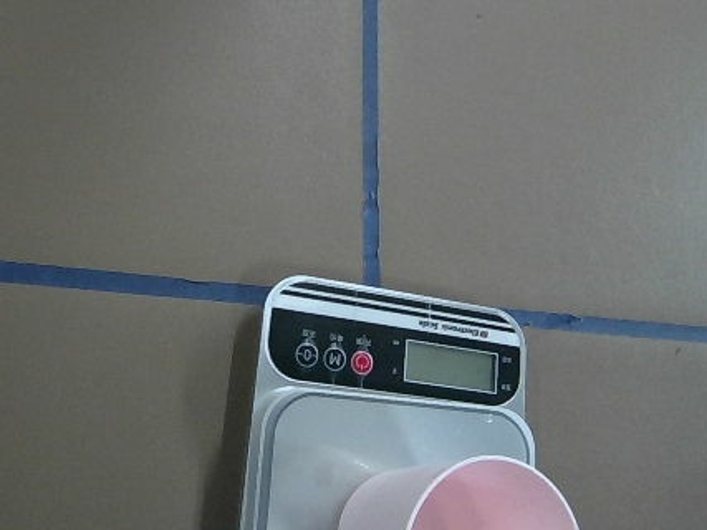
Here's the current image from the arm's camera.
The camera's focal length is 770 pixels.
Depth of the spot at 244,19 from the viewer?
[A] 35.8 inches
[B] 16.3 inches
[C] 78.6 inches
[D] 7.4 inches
B
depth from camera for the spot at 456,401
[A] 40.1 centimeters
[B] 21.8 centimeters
A
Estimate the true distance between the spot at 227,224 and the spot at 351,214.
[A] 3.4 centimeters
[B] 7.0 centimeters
B
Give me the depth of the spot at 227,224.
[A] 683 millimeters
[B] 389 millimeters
B
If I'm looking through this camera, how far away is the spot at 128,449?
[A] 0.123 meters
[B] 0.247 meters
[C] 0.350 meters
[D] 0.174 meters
C
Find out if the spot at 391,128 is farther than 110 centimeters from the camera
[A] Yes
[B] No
B
